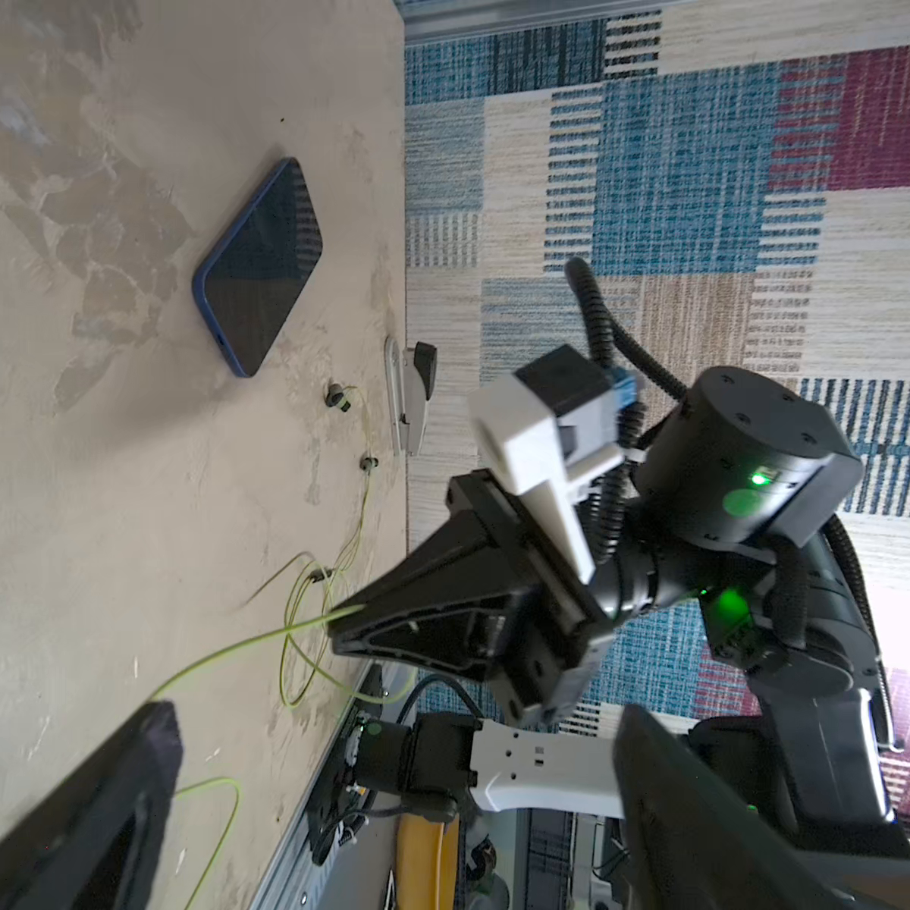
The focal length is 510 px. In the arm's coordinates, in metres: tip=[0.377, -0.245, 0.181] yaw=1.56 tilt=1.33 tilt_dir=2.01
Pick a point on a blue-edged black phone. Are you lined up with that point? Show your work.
Blue-edged black phone: pixel (256, 270)
Spot straight below the gripper: (407, 728)
Error right in the picture ≈ 0.188 m (measured in the arm's xy plane; from this camera angle, the point appears left of the landing spot)
Error up in the picture ≈ 0.141 m
Picture right, in the arm's axes = (cos(yaw), sin(yaw)) = (cos(1.56), sin(1.56)) = (0.011, 1.000)
Picture up, in the arm's axes = (-sin(yaw), cos(yaw)) = (-1.000, 0.011)
Move = error right × picture right + error up × picture up = 0.188 × (0.011, 1.000) + 0.141 × (-1.000, 0.011) = (-0.139, 0.190) m
New position = tip + move = (0.377, -0.245) + (-0.139, 0.190) = (0.238, -0.055) m
Distance to move = √((-0.139)² + 0.190²) = 0.235 m
Lined up (within 0.02 m)? 0.235 ≥ 0.02, so no
